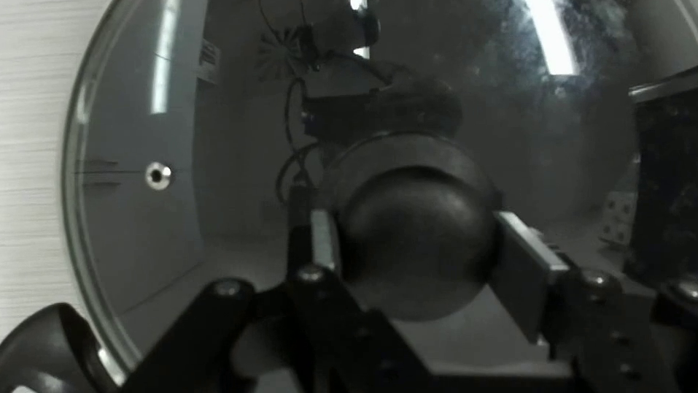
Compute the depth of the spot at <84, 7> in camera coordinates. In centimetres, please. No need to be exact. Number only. 30
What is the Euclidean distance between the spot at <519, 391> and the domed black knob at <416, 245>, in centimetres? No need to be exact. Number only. 6
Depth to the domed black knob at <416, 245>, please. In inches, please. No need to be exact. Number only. 6
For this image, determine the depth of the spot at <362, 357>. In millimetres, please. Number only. 92
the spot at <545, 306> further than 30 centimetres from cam No.
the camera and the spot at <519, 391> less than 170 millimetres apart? Yes.
